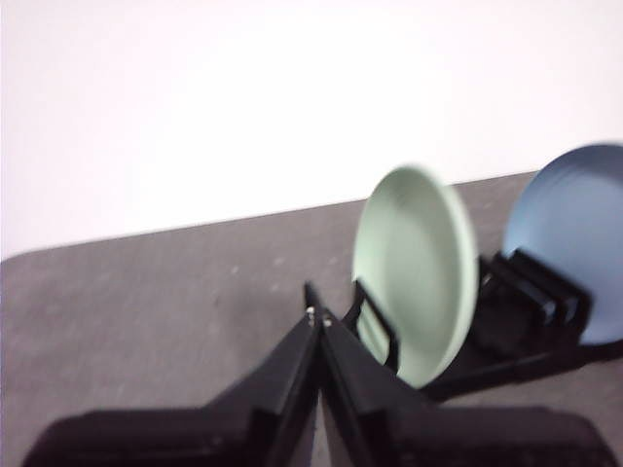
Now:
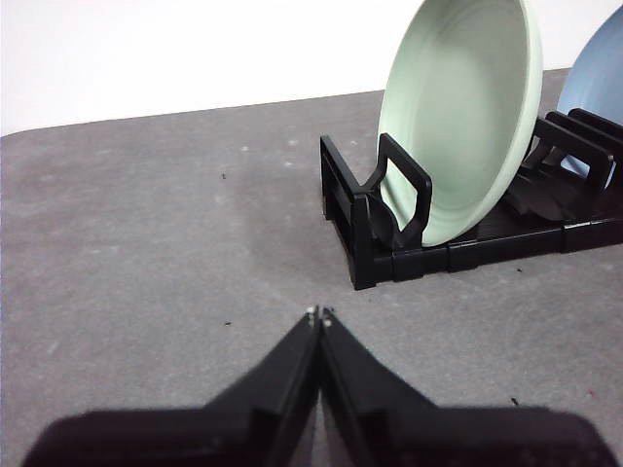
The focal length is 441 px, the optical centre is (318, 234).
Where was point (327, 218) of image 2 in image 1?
hidden
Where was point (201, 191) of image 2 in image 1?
[197, 320]
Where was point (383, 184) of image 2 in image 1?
[359, 319]
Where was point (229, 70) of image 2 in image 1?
[219, 190]
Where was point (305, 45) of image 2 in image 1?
[287, 166]
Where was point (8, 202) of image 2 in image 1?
[17, 338]
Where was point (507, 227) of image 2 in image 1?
[472, 359]
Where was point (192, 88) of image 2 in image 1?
[185, 206]
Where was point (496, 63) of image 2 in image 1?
[444, 238]
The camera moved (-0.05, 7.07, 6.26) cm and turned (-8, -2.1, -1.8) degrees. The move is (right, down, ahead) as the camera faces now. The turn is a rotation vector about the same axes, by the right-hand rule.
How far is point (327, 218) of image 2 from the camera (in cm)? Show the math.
Same point in image 1: hidden, so can't triangulate
Estimated depth: about 41.4 cm
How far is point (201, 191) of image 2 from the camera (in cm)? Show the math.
Same point in image 1: (197, 320)
Lens distortion: small
Corrected for the turn = (197, 320) rotated by (8, 2.1, 1.8) degrees = (214, 253)
Shift in y = 253 - 191 = 62 px
Pixels from centre = 253 - 234 = 19 px
Depth = (focal length * move down - pixels from centre * move ahead) / shift = (441 * 7.07 - 19 * 6.26) / 62 = (3117.87 - 118.94) / 62 = 2998.93 / 62 = 48.4 cm
